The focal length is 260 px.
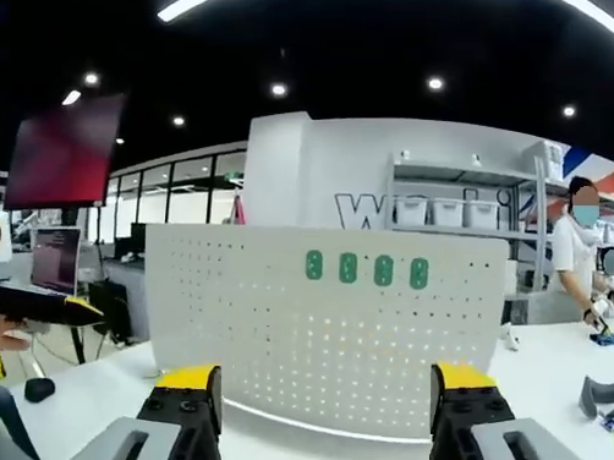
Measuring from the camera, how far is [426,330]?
0.327 metres

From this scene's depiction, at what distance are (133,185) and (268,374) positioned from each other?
19.408 feet

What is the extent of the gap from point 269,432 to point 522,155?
10.898 feet

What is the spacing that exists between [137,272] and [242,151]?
8.180 ft

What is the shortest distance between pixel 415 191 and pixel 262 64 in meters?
2.286

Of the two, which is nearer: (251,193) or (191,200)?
(251,193)

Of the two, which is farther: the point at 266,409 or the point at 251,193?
the point at 251,193

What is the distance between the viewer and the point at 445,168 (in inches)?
79.78

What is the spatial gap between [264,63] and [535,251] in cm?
374.2

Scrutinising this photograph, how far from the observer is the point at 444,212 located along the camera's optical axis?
1983 millimetres

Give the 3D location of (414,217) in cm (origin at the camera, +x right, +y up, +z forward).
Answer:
(91.5, 11.9, 209.1)

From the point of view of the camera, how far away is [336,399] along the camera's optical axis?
0.366 m

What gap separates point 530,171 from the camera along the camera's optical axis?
1988 millimetres

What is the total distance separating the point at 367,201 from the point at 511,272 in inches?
66.02

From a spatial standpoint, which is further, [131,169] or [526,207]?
[131,169]

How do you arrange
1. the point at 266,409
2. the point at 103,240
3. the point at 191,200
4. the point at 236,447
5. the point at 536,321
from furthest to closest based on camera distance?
the point at 103,240 > the point at 191,200 > the point at 536,321 > the point at 266,409 > the point at 236,447

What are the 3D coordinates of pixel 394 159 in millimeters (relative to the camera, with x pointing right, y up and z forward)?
(754, 626, 2119)

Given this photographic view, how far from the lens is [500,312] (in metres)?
0.289

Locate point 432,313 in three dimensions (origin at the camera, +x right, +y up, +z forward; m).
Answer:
(0.179, -0.119, 0.326)

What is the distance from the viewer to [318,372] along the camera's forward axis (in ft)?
1.241

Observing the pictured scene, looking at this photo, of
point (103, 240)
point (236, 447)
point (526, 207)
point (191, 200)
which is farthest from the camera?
point (103, 240)

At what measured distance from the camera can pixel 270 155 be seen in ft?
9.405

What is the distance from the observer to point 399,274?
1.131 feet
